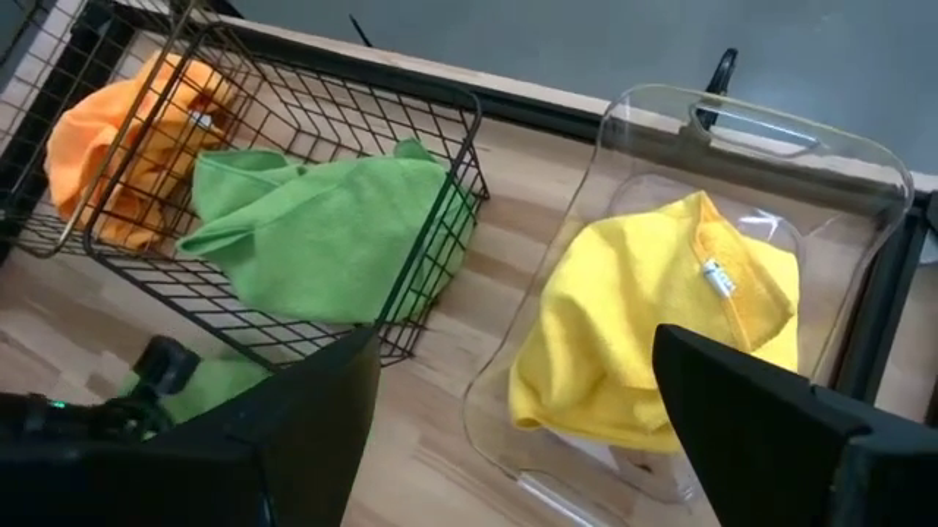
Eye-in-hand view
Would moving the gripper left take it toward the small white tag at (714, 275)? Answer yes or no.
No.
In this image, should the gripper shift left or right to widen the gap between itself and the green microfiber towel at (308, 232)?
Right.
What direction should the gripper shift laterally to get farther from the yellow towel at (650, 264)?
Left.
Using the small white tag at (714, 275) as the baseline, is the green microfiber towel at (308, 232) closer to the camera or farther from it?
Farther.
